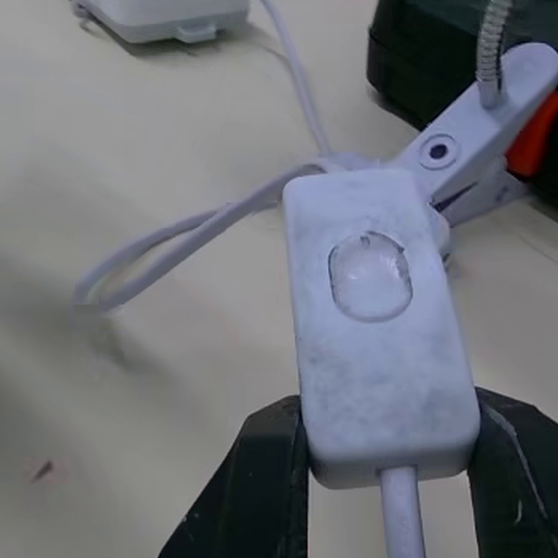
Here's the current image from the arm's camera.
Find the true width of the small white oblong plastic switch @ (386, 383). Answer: 2.4 cm
